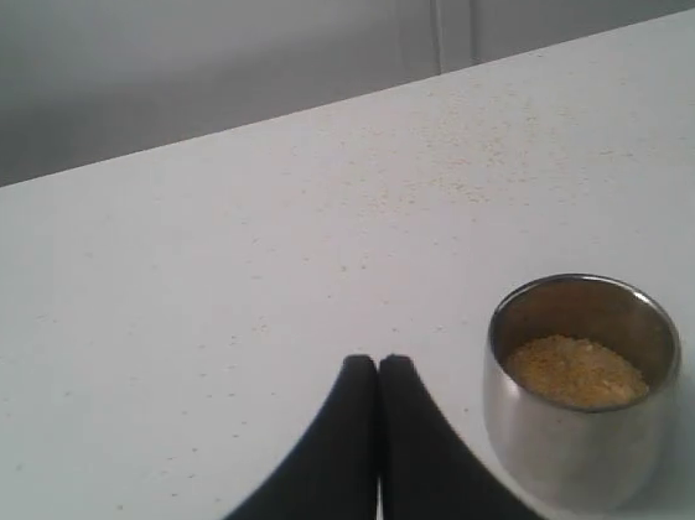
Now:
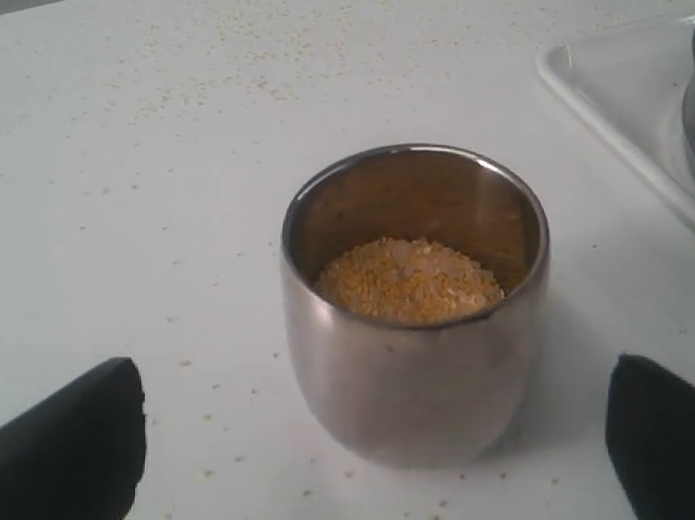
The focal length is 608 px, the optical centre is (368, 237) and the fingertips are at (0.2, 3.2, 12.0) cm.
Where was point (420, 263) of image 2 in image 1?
[583, 357]
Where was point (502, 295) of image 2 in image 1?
[647, 389]
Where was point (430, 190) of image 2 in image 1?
[594, 306]
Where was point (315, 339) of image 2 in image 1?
[504, 406]
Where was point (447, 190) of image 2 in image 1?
[608, 308]
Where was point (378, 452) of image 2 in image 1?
[543, 491]
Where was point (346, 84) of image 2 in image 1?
[528, 190]
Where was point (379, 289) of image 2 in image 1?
[551, 374]
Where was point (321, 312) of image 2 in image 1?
[511, 389]
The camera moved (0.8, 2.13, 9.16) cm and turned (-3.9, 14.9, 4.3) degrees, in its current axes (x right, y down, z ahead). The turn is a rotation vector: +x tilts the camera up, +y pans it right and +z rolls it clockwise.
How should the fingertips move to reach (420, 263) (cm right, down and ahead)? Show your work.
Same point in image 1: (583, 357)
Lens distortion: small
With the camera's turn undone = (583, 357) rotated by (3.9, -14.9, -4.3) degrees = (422, 299)
Disparity in y = 299 − 263 = 36 px
Pixels from centre = 299 − 237 = 62 px
Depth = (focal length × move down − pixels from centre × move ahead) ÷ disparity = (608 × 2.13 − 62 × 9.16) ÷ 36 = (1295.04 − 567.92) ÷ 36 = 727.12 ÷ 36 = 20.2 cm
Right of the camera = (x − centre x) × depth ÷ focal length = (420 − 368) × 20.2 ÷ 608 = 1.7 cm
Down from the camera = (y − centre y) × depth ÷ focal length = (263 − 237) × 20.2 ÷ 608 = 0.9 cm
Offset = (right, down, depth) − fingertips = (1.7, 0.9, 20.2) − (0.2, 3.2, 12.0) = (1.5, -2.3, 8.2) cm
Between the fingers? no
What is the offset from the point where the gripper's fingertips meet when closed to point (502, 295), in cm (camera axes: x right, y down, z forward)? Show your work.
Same point in image 1: (647, 389)
Lens distortion: small
With the camera's turn undone = (647, 389) rotated by (3.9, -14.9, -4.3) degrees = (478, 322)
Disparity in y = 322 − 295 = 27 px
Pixels from centre = 322 − 237 = 85 px
Depth = (focal length × move down − pixels from centre × move ahead) ÷ disparity = (608 × 2.13 − 85 × 9.16) ÷ 27 = (1295.04 − 778.6) ÷ 27 = 516.44 ÷ 27 = 19.1 cm
Right of the camera = (x − centre x) × depth ÷ focal length = (502 − 368) × 19.1 ÷ 608 = 4.2 cm
Down from the camera = (y − centre y) × depth ÷ focal length = (295 − 237) × 19.1 ÷ 608 = 1.8 cm
Offset = (right, down, depth) − fingertips = (4.2, 1.8, 19.1) − (0.2, 3.2, 12.0) = (4.0, -1.4, 7.1) cm
Between the fingers? no
